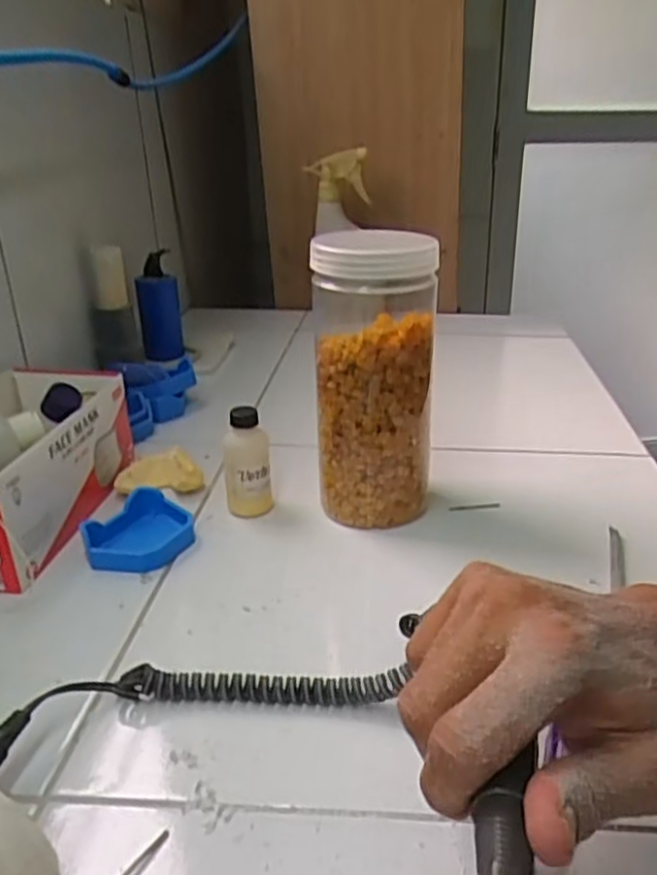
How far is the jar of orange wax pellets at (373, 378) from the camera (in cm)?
54.1
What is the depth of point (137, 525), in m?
0.513
